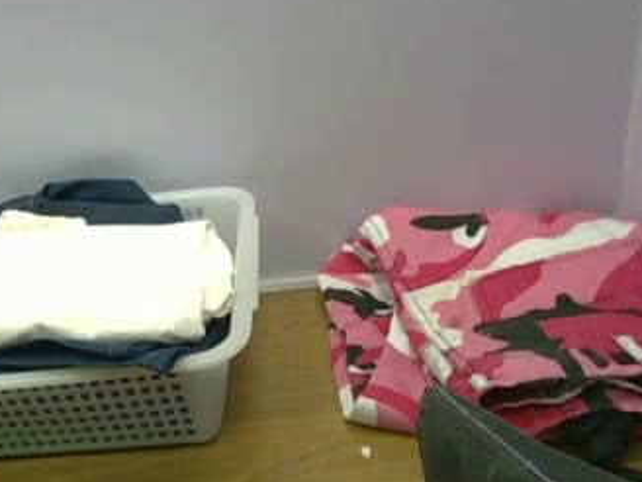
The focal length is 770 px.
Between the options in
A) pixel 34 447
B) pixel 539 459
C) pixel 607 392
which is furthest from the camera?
pixel 34 447

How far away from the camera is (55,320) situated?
488 mm

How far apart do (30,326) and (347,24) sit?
1.182ft

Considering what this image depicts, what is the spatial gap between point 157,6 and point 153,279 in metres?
0.24

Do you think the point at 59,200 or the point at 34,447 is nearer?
the point at 34,447

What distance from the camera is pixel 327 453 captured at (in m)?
0.54

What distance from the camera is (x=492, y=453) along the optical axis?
11.0 cm

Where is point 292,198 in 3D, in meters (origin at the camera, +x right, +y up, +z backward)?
(-0.028, 0.039, -0.732)

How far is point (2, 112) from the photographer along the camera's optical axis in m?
0.67

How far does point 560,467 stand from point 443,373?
1.459 ft

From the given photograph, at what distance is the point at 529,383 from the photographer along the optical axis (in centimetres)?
49.4

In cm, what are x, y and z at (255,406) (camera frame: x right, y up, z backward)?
(-5.1, -12.9, -59.3)

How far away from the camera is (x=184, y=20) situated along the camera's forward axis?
0.65 m

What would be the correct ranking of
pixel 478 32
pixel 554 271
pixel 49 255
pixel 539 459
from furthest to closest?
pixel 478 32
pixel 554 271
pixel 49 255
pixel 539 459

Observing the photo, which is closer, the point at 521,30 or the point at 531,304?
the point at 531,304

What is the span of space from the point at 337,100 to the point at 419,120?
76 mm

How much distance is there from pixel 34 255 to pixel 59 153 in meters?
0.14

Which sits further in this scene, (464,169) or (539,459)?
(464,169)

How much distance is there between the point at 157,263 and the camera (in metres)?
0.57

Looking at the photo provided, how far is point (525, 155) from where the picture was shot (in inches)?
28.74

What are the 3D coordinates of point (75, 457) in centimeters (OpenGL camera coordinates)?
(-18.5, -16.3, -55.3)

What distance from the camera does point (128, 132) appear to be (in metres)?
0.69

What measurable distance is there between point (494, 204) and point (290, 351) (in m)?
0.25
